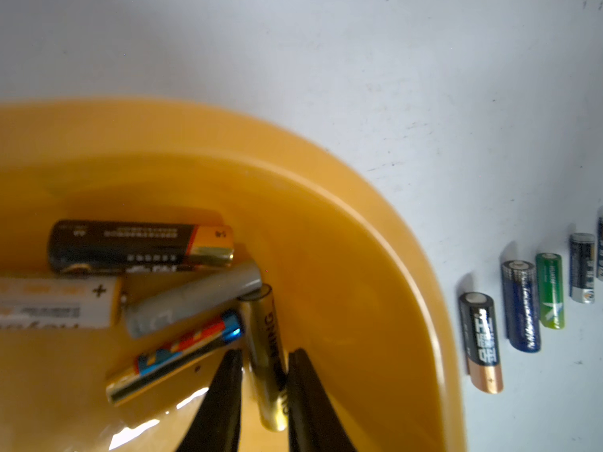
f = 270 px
**Question:** Checking alignment with the blue battery at (518, 272): does the arm go left or right?
**Answer:** Right

**Question:** What move in the plane perpendicular to the gripper's axis makes the tool tip face the dark gold battery at (256, 303) head-on?
**Answer:** Left: 0.2 in / up: 0.8 in

**Question:** Forward distance along the approach axis, fingertips to the blue battery at (518, 272)?
**Answer:** 2.1 in

